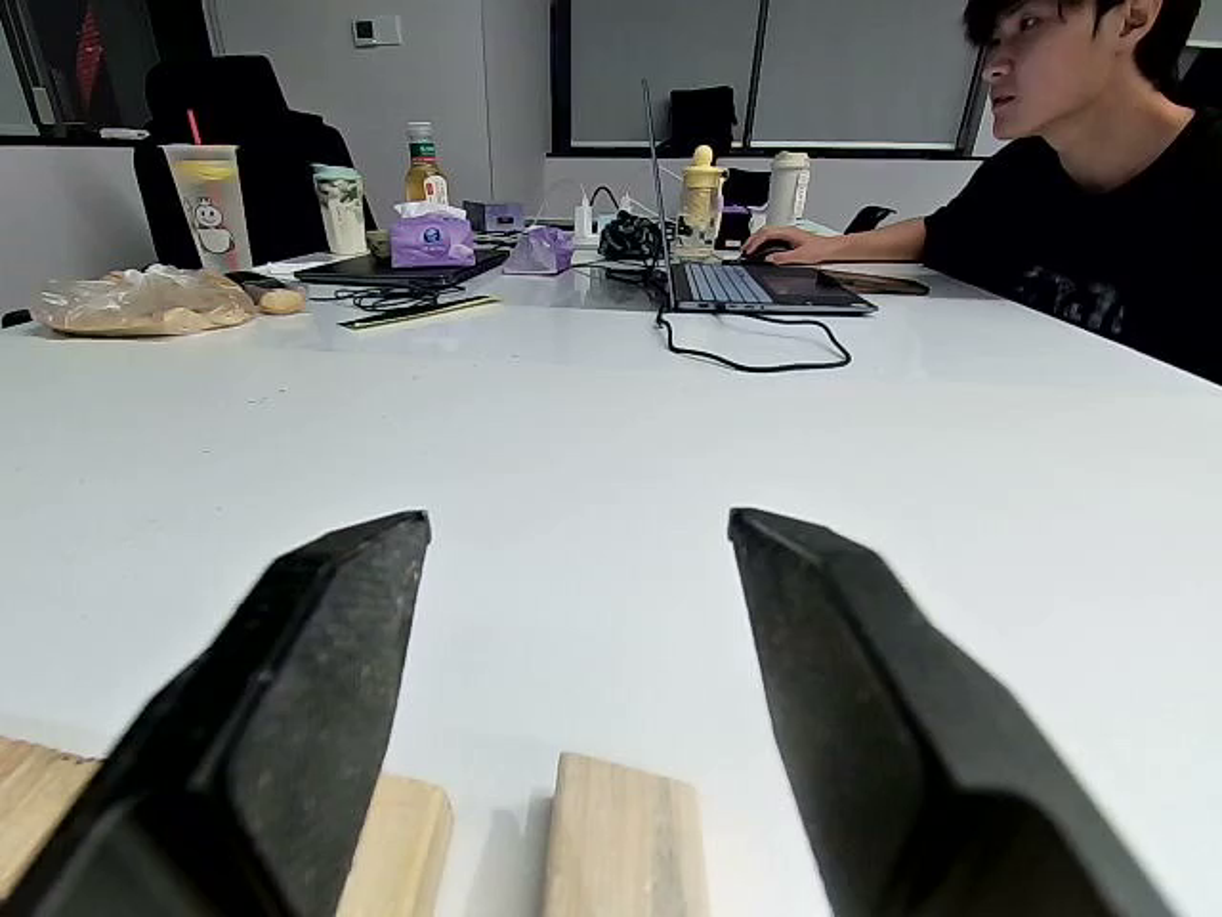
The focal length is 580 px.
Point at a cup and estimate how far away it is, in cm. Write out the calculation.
Pixel: (205, 170)
Edge pixels: (184, 211), (242, 202)
Apparent span = sqrt((242 - 184)^2 + (211 - 202)^2) = 59 px
Physical span: about 6.6 cm
Depth = focal length * physical span / apparent span = 580 * 6.6 / 59 = 64.9 cm
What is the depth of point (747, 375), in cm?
44.9
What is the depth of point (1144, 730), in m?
0.170
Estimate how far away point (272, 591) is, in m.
0.067
